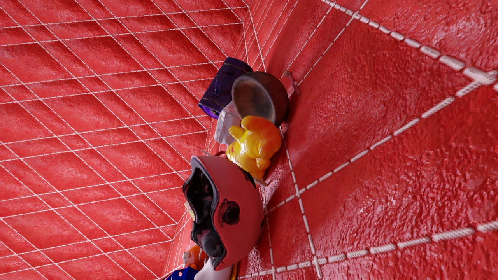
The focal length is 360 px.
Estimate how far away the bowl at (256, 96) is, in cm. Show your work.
Edge pixels: (232, 99), (288, 99)
Real span across the line of sight ~ 14.2 cm
Span in pixels = 288 - 232 = 56 px
Distance = focal length * real span / span in pixels = 360 * 14.2 / 56 = 91.3 cm
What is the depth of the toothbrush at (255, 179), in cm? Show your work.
Edge pixels: (201, 149), (266, 186)
Real span across the line of sight ~ 18.1 cm
Span in pixels = sqrt((266 - 201)**2 + (186 - 149)**2) = 75 px
Distance = focal length * real span / span in pixels = 360 * 18.1 / 75 = 86.9 cm
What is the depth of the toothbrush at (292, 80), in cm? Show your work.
Edge pixels: (284, 69), (300, 93)
Real span across the line of sight ~ 7.4 cm
Span in pixels = sqrt((300 - 284)**2 + (93 - 69)**2) = 29 px
Distance = focal length * real span / span in pixels = 360 * 7.4 / 29 = 91.9 cm
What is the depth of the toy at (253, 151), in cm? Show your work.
Edge pixels: (267, 119), (240, 167)
Real span across the line of sight ~ 13.5 cm
Span in pixels = sqrt((267 - 240)**2 + (167 - 119)**2) = 55 px
Distance = focal length * real span / span in pixels = 360 * 13.5 / 55 = 88.4 cm
